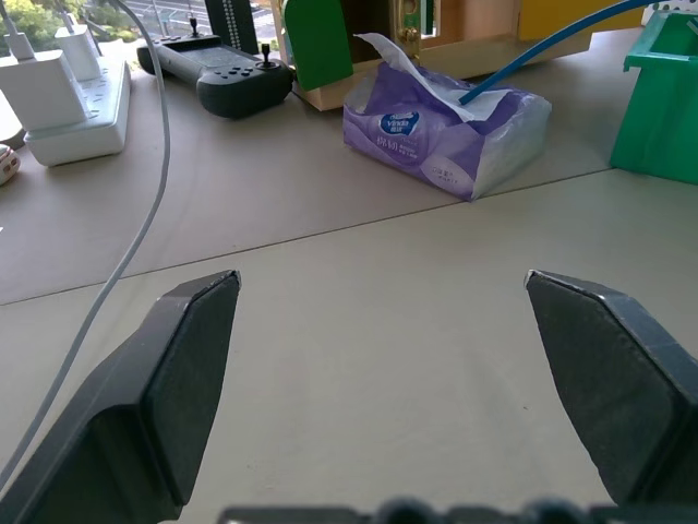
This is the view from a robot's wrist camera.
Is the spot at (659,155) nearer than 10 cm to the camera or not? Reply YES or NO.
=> NO
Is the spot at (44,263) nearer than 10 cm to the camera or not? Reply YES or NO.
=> NO
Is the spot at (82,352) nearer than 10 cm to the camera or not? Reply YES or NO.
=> NO
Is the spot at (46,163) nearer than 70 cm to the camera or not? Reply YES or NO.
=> YES
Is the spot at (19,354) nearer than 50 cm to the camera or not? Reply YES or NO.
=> YES
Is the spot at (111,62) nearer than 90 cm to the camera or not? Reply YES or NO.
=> YES
